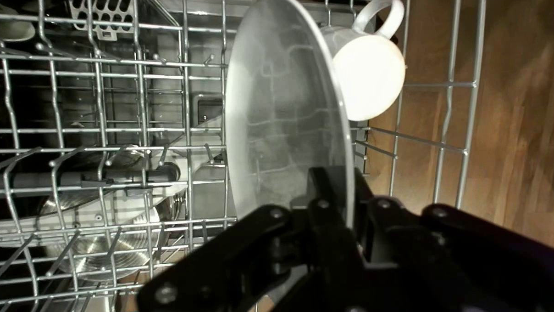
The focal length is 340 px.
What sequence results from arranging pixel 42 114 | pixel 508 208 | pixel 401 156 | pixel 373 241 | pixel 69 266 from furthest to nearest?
pixel 508 208 → pixel 401 156 → pixel 42 114 → pixel 69 266 → pixel 373 241

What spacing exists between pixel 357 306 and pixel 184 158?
14.21 inches

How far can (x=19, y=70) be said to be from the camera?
0.330 m

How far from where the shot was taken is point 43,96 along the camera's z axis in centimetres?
68.1

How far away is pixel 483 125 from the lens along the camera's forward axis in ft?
3.868

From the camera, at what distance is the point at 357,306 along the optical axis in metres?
0.072

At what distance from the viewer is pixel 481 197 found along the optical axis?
1.243 metres

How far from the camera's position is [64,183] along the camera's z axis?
0.339 meters

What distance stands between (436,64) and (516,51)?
306 millimetres

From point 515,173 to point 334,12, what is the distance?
3.924ft

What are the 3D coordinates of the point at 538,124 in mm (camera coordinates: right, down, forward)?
(952, -114, 1229)

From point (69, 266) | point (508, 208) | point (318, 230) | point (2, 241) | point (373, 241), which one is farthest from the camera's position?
point (508, 208)

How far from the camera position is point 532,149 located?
1.245m

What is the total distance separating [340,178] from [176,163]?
29.4 cm

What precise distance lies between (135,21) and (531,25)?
51.98 inches

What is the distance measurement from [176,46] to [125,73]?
41.1cm

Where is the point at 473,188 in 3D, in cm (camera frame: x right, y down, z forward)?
(71.3, 11.9, 122.6)

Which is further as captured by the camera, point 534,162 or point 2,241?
point 534,162

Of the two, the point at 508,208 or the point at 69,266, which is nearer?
the point at 69,266

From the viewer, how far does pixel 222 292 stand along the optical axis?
87 mm

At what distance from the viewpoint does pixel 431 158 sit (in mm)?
1160

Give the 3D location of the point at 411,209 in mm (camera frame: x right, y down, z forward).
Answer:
(474, 189, 1186)

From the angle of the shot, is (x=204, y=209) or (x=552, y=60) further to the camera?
(x=552, y=60)
